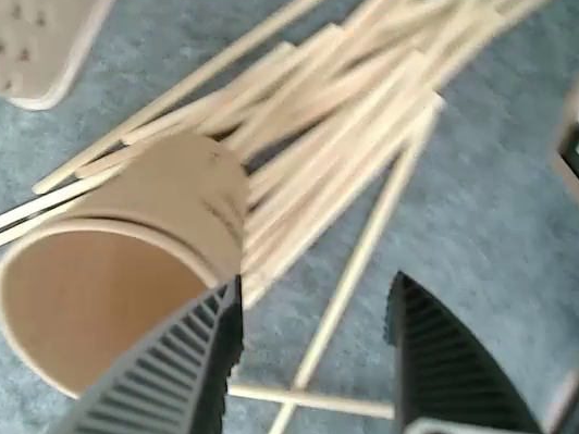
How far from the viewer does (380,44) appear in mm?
211

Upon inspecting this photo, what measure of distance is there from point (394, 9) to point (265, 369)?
17.4 centimetres

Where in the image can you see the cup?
(122,265)

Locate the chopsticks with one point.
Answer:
(371,113)

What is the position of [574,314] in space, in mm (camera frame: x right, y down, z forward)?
(127, 44, 222)

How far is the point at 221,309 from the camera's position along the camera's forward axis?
105mm

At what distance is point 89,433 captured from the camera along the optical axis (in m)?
0.074

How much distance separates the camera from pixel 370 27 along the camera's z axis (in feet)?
0.681

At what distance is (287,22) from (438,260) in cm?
12.6

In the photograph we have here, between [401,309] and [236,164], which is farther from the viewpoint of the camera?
[236,164]

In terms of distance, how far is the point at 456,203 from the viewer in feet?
0.727

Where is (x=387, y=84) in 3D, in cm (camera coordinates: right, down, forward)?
(4.1, -5.6, 20.7)

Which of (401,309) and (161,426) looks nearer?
(161,426)

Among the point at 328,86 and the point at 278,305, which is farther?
the point at 278,305

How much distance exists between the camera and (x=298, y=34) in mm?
219

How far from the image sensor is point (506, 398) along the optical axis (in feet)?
0.270

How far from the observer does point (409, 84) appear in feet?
0.678

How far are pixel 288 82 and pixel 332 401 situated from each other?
15.1cm

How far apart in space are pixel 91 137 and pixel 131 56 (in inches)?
1.71
